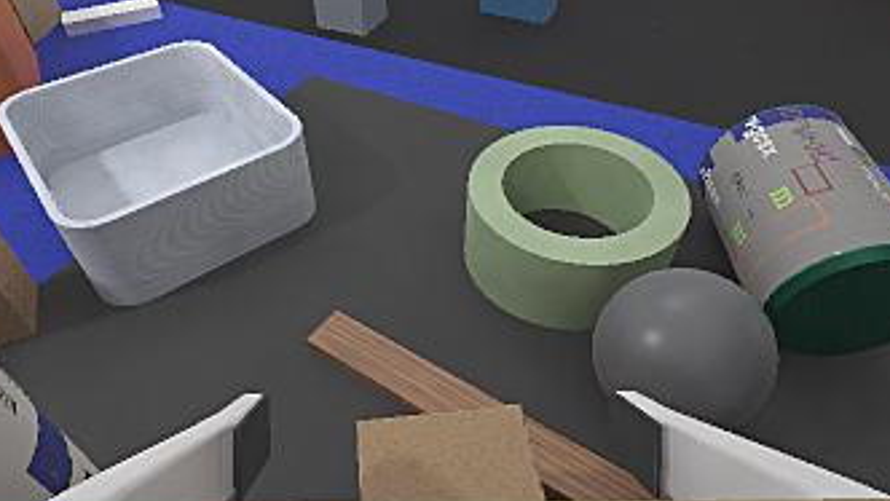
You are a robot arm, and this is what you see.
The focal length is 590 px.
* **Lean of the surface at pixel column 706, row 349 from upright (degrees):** 55
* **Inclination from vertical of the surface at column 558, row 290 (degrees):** 0
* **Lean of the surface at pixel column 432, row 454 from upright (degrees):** 90
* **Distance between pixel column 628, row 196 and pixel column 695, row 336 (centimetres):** 12.9
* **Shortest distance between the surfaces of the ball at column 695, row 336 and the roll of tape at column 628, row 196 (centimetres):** 0.7
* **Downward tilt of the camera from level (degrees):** 45
